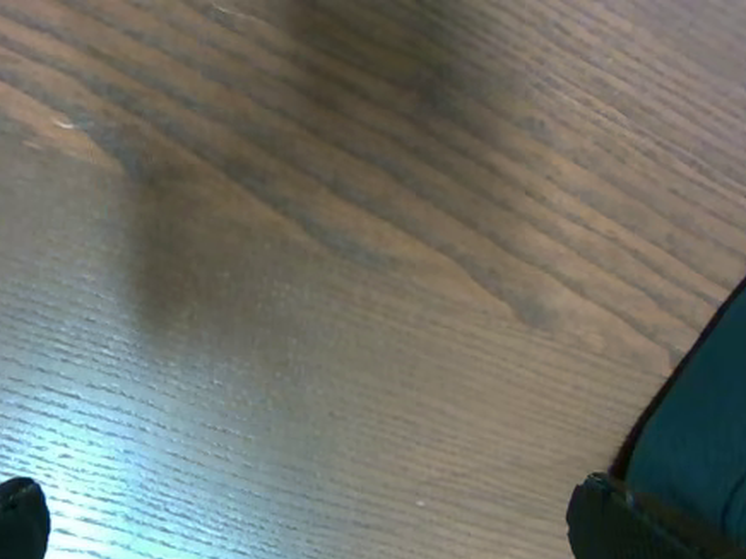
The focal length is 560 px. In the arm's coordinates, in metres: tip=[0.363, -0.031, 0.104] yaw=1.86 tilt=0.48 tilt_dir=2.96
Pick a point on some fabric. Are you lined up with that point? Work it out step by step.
Fabric: at (745, 443)
Where the gripper would land: (237, 389)
Gap right in the picture ~ 0.228 m
Gap up in the picture ~ -0.030 m
Picture right, in the arm's axes = (cos(yaw), sin(yaw)) = (cos(1.86), sin(1.86)) = (-0.285, 0.958)
Picture up, in the arm's axes = (-sin(yaw), cos(yaw)) = (-0.958, -0.285)
Move = gap right * picture right + gap up * picture up = 0.228 * (-0.285, 0.958) + (-0.030) * (-0.958, -0.285) = (-0.036, 0.227) m
Target = tip + move = (0.363, -0.031) + (-0.036, 0.227) = (0.327, 0.196) m
Length of the move = sqrt((-0.036)**2 + 0.227**2) = 0.230 m
Lined up (within 0.02 m)? 0.230 >= 0.02, so no
